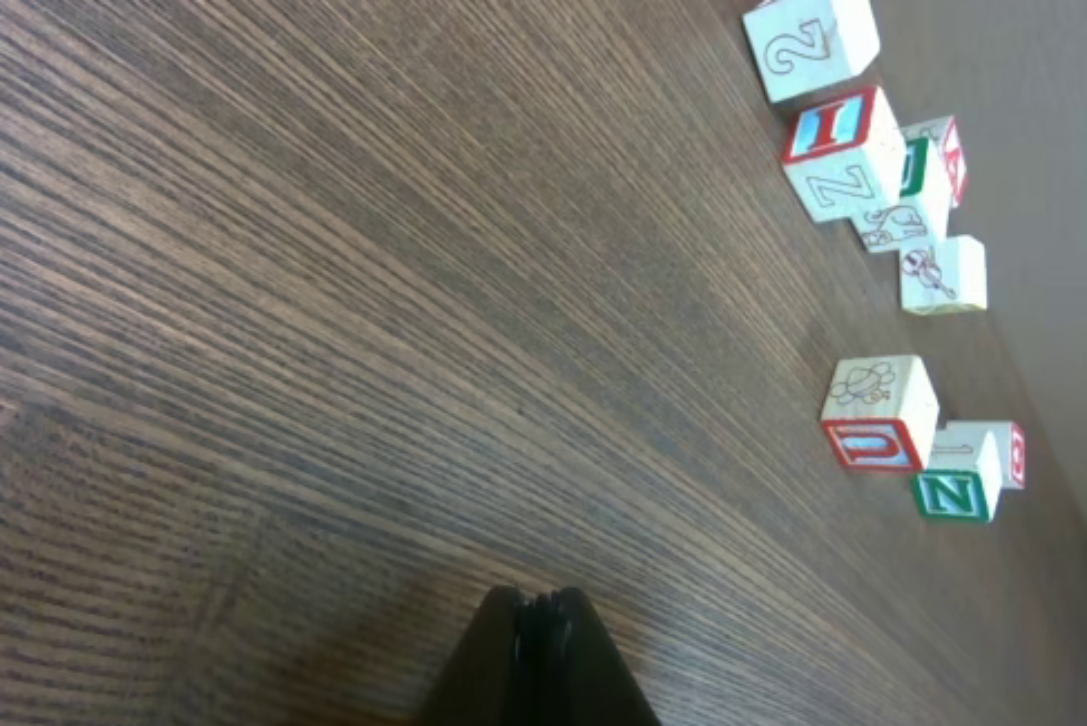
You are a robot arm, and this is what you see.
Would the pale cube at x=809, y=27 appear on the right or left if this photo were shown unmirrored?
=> right
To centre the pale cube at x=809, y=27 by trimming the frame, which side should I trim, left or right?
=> left
